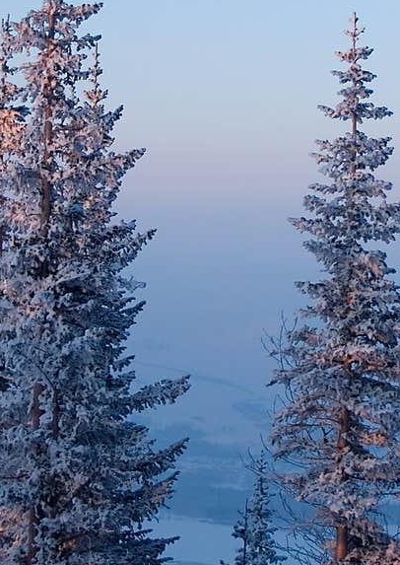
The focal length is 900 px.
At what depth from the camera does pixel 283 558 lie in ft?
76.0

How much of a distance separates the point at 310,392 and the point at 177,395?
2.59 meters

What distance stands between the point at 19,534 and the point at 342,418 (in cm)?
606

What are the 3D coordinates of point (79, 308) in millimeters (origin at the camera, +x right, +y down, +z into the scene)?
(-2101, 442, 15663)

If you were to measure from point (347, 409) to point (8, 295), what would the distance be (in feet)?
20.9

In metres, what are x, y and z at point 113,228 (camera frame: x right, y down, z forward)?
(-1.60, -1.01, 16.67)

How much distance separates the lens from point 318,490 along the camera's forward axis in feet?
52.5

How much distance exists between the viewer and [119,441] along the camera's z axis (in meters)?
16.3

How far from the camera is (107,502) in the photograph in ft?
53.1

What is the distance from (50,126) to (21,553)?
7322mm

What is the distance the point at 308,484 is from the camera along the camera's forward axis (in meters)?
16.3

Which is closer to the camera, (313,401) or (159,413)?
(313,401)

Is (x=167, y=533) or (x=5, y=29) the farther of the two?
(x=167, y=533)

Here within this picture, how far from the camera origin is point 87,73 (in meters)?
16.0

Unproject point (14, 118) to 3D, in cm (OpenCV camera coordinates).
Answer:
(-366, -323, 1764)

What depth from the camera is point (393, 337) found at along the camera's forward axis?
53.6 ft

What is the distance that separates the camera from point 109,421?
15.7 metres

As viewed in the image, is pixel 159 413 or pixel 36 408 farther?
pixel 159 413

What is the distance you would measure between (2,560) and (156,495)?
3.02 meters

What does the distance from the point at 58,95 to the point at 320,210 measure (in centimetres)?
514

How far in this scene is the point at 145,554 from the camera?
17.6 metres
